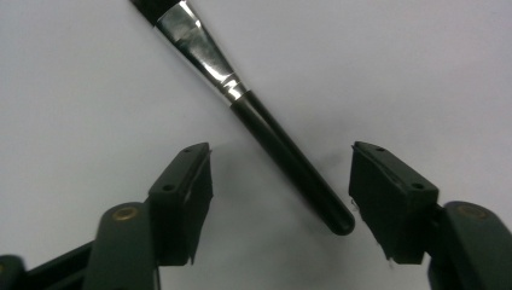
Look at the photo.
Suppose a toss meant for the black handle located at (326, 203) hit the silver ferrule instead. Did it go wide to the right or left of the target, as seen by the camera?
left
Which is nearer the right edge of the frame, the silver ferrule or the black handle?
the black handle
